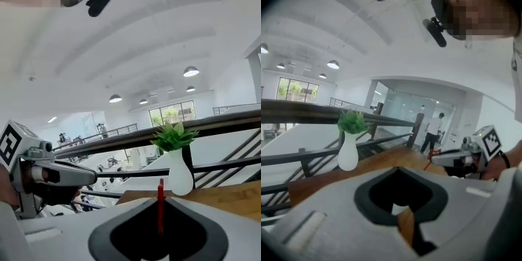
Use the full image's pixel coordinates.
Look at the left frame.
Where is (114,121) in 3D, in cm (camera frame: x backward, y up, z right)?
(-744.4, 59.6, -102.6)

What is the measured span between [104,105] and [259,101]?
7.017m

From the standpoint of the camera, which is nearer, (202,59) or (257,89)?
(257,89)

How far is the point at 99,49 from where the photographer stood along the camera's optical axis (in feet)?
11.419

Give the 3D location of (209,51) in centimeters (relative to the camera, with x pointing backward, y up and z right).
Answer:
(-348.1, 355.6, 305.8)

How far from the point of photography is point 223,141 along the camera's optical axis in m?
1.436

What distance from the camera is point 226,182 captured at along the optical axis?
1340 mm

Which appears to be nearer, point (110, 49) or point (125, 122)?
point (110, 49)

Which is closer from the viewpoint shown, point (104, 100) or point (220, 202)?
point (220, 202)

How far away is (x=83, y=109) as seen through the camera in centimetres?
581.0

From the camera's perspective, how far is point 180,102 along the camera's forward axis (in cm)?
673.0

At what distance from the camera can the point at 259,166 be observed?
3.355 feet

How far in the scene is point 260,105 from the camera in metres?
1.040

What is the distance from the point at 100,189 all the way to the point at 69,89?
5.209 m

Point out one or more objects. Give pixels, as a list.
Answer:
- thin red stick [159, 189]

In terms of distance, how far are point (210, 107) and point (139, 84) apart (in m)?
4.706

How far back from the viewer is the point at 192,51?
374.4 cm

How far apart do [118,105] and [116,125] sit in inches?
53.49
